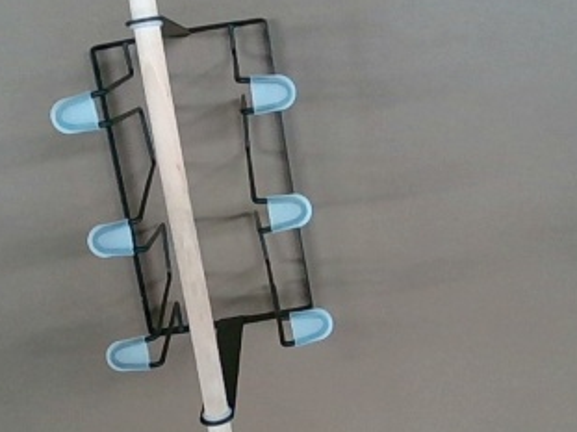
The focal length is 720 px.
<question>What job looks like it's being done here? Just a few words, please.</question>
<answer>Fitting a rod through a rack's loops</answer>
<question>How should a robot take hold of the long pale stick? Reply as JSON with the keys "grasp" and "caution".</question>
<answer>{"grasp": "close the jaws across the bare middle of the stick", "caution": "avoid snagging the black wires on either side"}</answer>
<question>Depth reading at the spot at pixel x=501, y=425?</question>
<answer>0.610 m</answer>
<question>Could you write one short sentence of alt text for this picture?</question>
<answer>A pale wooden rod runs through the end loops of a black wire rack with six light blue tips, against a plain grey background.</answer>
